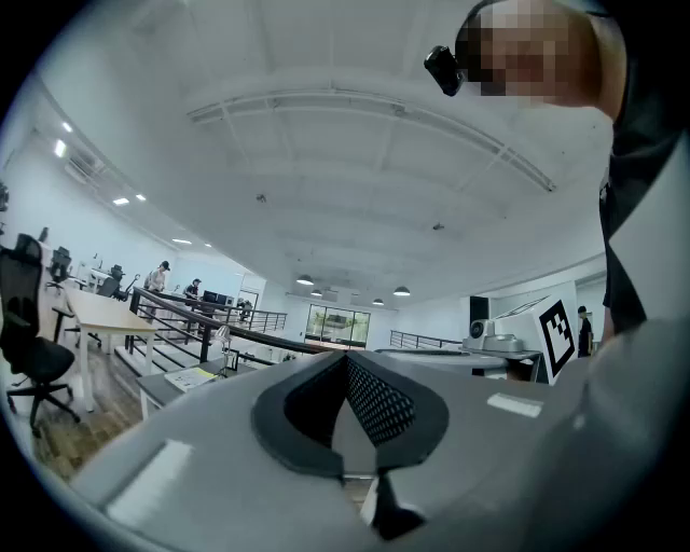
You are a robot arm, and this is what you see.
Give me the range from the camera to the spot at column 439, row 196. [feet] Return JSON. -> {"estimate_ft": 8.7}
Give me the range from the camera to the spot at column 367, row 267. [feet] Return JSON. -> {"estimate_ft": 19.9}
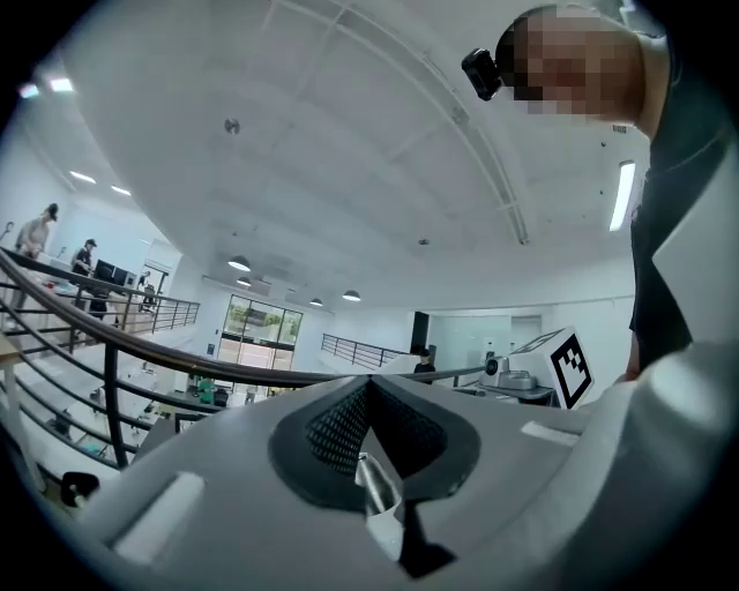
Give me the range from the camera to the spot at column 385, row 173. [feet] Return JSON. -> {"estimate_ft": 7.8}
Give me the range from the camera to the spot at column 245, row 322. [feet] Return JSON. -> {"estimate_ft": 18.9}
